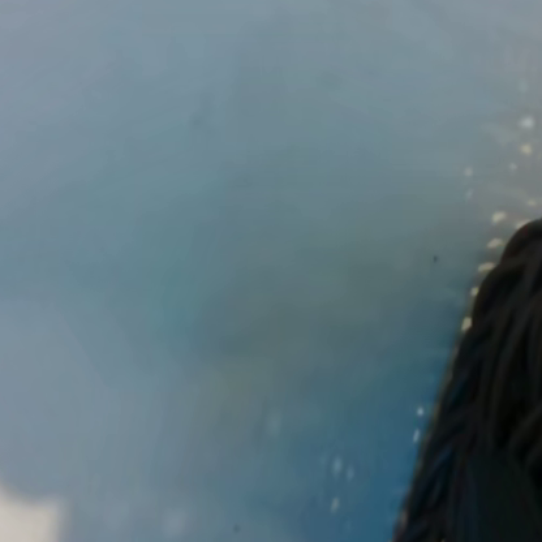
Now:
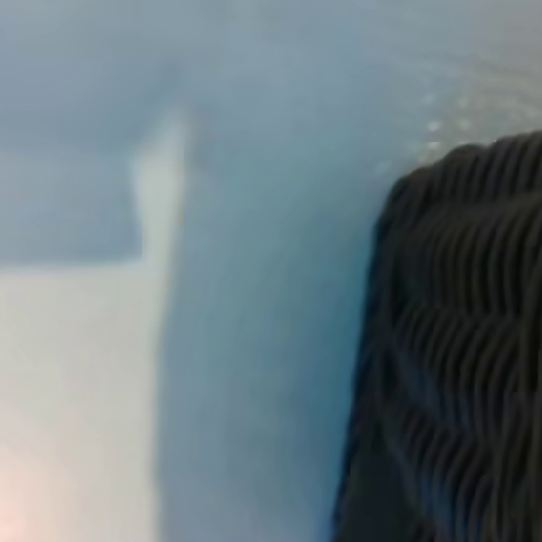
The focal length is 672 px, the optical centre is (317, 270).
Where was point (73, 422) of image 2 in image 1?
out of view
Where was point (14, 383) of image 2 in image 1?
out of view
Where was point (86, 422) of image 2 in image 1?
out of view
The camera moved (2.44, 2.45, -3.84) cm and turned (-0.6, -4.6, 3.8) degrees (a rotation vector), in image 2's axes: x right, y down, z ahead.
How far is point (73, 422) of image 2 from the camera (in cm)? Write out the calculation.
In image 1: out of view, so can't triangulate
Depth by eye ≈ 11.2 cm
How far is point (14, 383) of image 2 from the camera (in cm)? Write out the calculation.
In image 1: out of view, so can't triangulate
Depth by eye ≈ 10.6 cm
